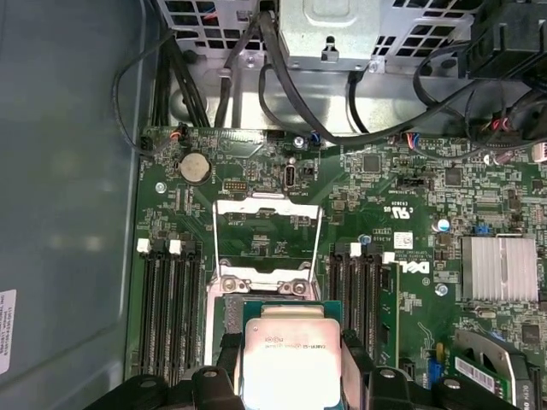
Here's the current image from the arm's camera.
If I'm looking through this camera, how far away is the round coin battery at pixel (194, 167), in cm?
Around 23 centimeters.
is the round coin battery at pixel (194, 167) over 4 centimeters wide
no
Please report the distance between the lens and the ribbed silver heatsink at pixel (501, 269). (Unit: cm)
The camera is 22 centimeters from the ribbed silver heatsink at pixel (501, 269).
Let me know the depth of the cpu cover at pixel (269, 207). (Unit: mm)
About 234 millimeters from the camera.
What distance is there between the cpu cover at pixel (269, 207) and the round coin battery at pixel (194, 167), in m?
Approximately 0.06 meters.
